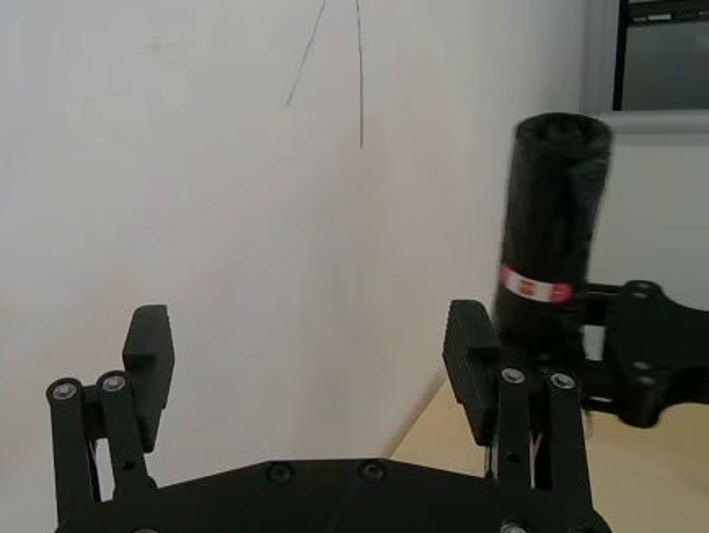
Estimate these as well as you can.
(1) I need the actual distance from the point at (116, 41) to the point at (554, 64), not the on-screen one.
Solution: A straight line from the point at (116, 41) to the point at (554, 64) would be 759 mm long.
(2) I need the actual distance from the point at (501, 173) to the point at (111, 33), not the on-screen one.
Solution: A straight line from the point at (501, 173) to the point at (111, 33) would be 537 mm long.
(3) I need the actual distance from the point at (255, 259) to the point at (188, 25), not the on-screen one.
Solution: A straight line from the point at (255, 259) to the point at (188, 25) would be 124 mm long.
